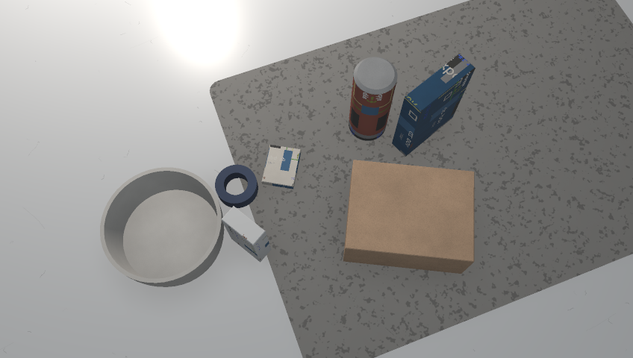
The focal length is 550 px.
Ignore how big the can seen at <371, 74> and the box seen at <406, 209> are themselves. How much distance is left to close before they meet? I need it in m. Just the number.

0.058

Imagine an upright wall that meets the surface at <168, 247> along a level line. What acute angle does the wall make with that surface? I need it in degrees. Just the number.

90

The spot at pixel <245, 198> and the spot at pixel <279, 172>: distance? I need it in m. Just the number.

0.060

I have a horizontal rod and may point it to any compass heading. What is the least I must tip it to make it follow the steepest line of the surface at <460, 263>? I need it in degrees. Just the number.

89

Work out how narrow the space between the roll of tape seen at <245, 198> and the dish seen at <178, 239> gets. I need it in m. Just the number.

0.007

